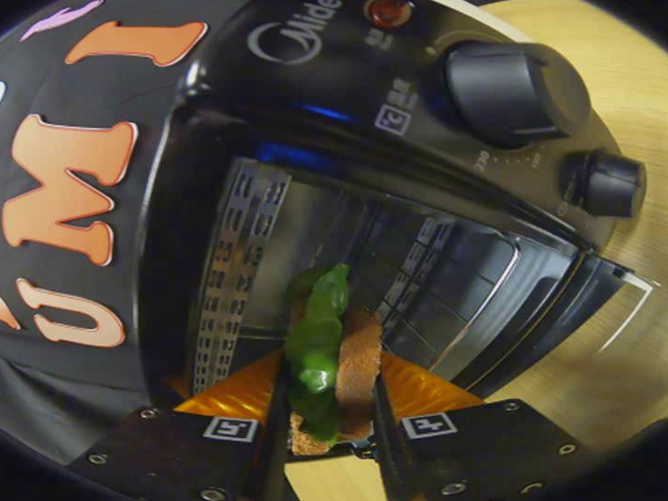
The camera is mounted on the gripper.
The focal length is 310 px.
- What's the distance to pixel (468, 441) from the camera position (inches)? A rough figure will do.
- Roughly 2 in from the viewpoint.
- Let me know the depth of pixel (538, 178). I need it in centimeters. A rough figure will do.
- 8 cm or so.
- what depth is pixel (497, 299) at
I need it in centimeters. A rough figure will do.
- Looks like 16 cm.
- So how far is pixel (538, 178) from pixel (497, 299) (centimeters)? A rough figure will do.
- The distance is about 10 cm.
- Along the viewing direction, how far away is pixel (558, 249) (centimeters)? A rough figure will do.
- It's about 11 cm away.
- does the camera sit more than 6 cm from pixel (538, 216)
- yes
